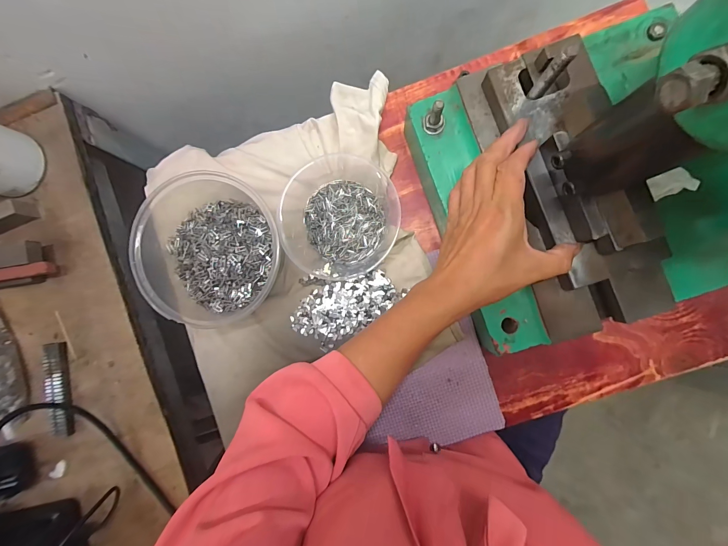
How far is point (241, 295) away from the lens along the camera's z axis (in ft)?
0.98

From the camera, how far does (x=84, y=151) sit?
34.8cm

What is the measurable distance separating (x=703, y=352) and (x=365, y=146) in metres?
0.42

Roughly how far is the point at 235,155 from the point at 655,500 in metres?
1.48

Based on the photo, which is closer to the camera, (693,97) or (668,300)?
(693,97)

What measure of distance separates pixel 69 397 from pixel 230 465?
0.752 feet

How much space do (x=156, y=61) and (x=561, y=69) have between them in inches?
18.82

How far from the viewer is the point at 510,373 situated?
0.34m

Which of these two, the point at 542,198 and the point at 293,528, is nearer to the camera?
the point at 293,528

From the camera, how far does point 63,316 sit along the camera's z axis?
32.7 cm

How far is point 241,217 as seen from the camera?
12.54 inches

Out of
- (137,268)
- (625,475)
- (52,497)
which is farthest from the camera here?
(625,475)

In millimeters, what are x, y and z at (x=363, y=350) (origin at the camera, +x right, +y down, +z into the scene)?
(-1, 64, 255)

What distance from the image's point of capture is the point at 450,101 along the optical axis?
293 mm

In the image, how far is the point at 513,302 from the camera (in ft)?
0.94

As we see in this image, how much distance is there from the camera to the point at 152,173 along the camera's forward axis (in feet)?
1.25

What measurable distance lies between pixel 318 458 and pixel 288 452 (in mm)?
26

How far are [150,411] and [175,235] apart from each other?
0.597ft

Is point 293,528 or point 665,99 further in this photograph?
point 293,528

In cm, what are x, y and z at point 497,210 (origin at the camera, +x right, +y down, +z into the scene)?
(9.8, -4.6, 22.9)

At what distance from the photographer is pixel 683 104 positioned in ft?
0.34

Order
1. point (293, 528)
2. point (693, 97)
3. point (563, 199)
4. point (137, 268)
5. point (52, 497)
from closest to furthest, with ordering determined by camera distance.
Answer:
point (693, 97) < point (293, 528) < point (563, 199) < point (137, 268) < point (52, 497)

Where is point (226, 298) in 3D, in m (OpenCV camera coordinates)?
(-0.134, 0.025, 0.302)
